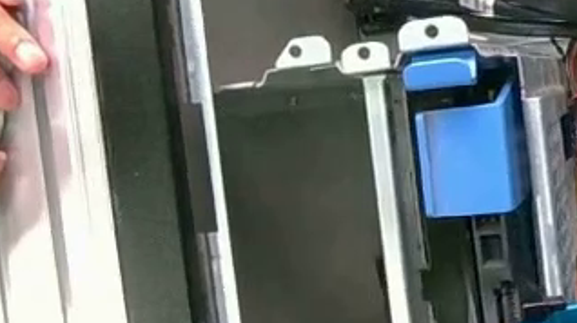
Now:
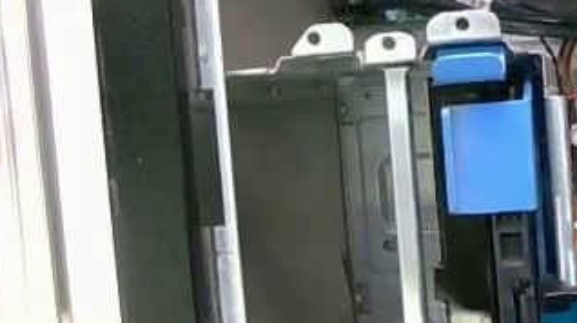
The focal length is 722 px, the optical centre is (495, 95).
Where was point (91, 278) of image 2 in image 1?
hidden
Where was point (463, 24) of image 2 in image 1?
[433, 31]
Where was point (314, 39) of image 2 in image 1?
[296, 51]
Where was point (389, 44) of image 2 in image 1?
[364, 54]
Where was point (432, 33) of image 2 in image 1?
[404, 42]
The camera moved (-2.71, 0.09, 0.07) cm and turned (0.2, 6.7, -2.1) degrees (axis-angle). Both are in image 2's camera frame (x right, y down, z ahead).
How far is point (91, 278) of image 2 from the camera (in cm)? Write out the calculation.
In image 1: hidden, so can't triangulate
Depth ≈ 35.3 cm
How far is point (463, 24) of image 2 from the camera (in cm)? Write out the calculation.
In image 1: (433, 31)
Lens distortion: small
With the camera's turn undone = (433, 31) rotated by (-0.2, -6.7, 2.1) degrees = (349, 29)
Disparity in x = 349 − 463 = -114 px
Pixels from centre = 349 − 495 = -146 px
Depth = (focal length × move right − pixels from centre × move ahead) / disparity = (722 × (-2.71) − (-146) × 0.07) / (-114) = (-1956.62 − (-10.22)) / (-114) = -1946.4 / (-114) = 17.1 cm
